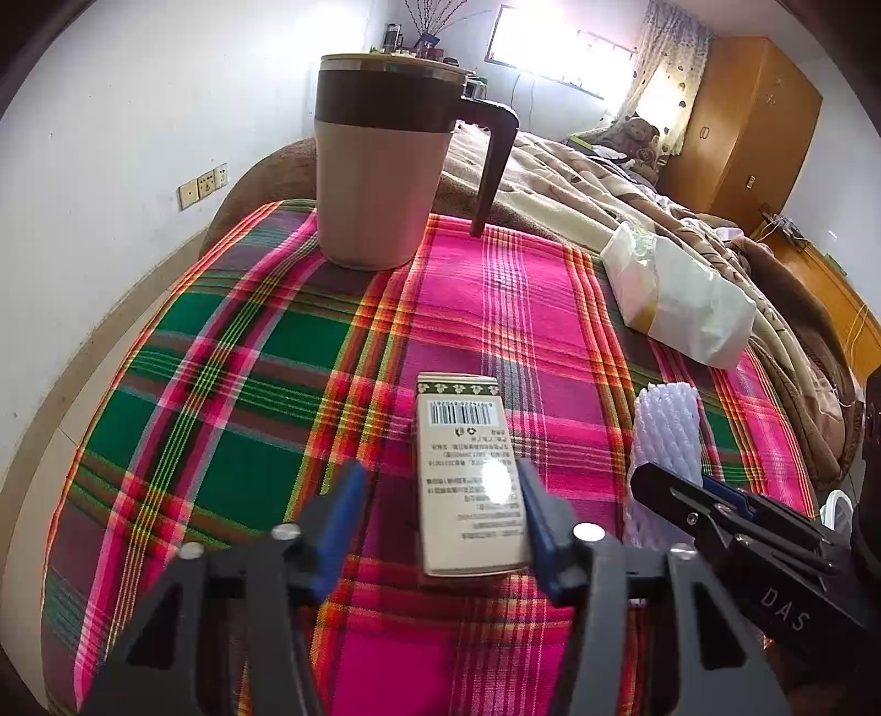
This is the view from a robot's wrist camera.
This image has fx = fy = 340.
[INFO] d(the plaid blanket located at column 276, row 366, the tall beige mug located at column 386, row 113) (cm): 13.6
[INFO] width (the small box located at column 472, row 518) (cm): 2.9
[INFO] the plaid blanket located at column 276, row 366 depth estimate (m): 0.143
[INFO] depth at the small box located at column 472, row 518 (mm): 88
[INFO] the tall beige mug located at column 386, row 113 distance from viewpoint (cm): 12.9
